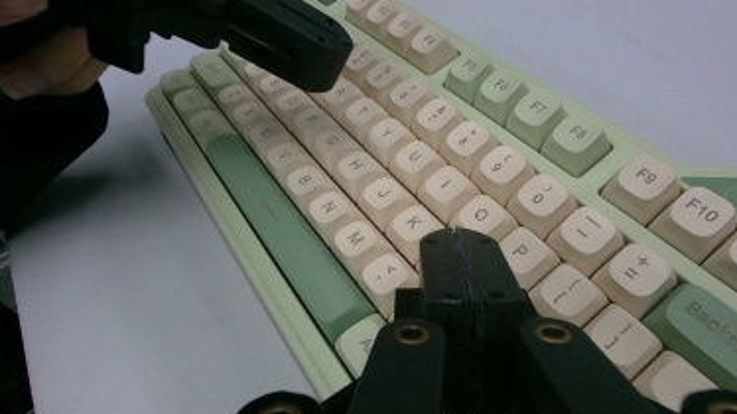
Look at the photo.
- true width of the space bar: 1.7 cm
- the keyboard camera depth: 13.2 cm
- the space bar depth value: 13.8 cm
